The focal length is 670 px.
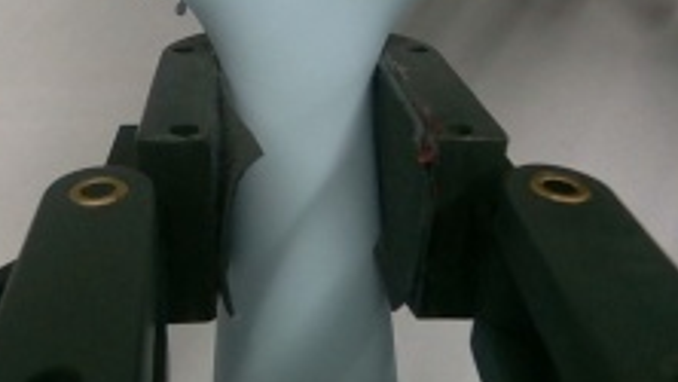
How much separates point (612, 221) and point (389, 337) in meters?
0.043

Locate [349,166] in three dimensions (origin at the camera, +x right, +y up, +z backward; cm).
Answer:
(0.1, 0.4, -10.2)

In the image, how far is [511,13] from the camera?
0.703 ft

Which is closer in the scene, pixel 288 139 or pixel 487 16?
pixel 288 139

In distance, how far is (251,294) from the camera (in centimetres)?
10.0

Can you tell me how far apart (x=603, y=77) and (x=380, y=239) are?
5.36 inches

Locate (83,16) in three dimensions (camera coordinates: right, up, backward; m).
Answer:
(-0.075, 0.051, -0.184)

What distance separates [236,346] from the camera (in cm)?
10.1

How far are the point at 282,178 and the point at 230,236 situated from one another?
0.012 m

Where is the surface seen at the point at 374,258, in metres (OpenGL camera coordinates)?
(0.005, -0.010, -0.105)

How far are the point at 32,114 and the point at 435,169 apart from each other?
13.1 cm

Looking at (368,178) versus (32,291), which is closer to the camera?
(32,291)

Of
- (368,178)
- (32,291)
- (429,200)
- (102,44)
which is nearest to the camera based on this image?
(32,291)

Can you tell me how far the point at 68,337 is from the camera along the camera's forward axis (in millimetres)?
55

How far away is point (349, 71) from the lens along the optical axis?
3.90 inches

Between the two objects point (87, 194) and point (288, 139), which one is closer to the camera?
point (87, 194)

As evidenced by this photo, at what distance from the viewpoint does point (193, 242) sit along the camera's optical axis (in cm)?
8.3

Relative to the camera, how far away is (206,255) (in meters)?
0.083

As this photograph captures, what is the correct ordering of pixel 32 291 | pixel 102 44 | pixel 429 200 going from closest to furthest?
pixel 32 291 → pixel 429 200 → pixel 102 44

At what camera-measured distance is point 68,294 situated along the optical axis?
0.060 metres

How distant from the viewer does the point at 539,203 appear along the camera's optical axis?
3.13 inches
